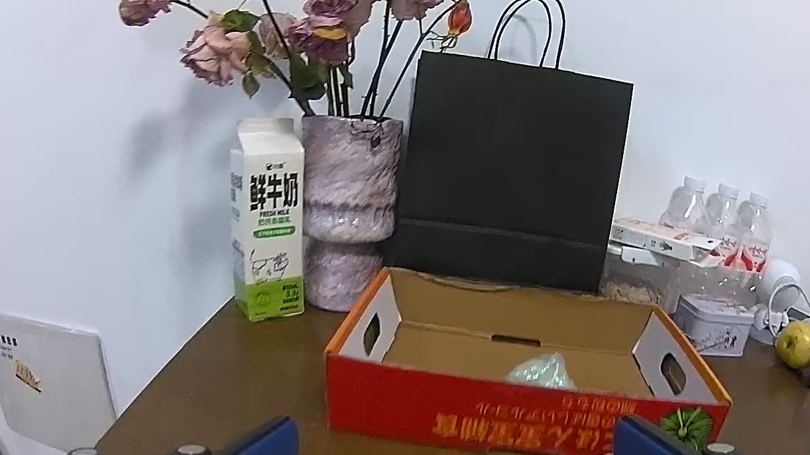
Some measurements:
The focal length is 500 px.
Two boxes are each made to snugly fit one item, the black paper bag near (512, 159) or the vase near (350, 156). Which box is made for the vase, the bigger box or the smaller box?
the smaller box

If claim one is that the vase is narrower than the black paper bag near (512, 159) and claim two is that the vase is wider than the black paper bag near (512, 159), which is accurate, claim two or claim one?
claim one

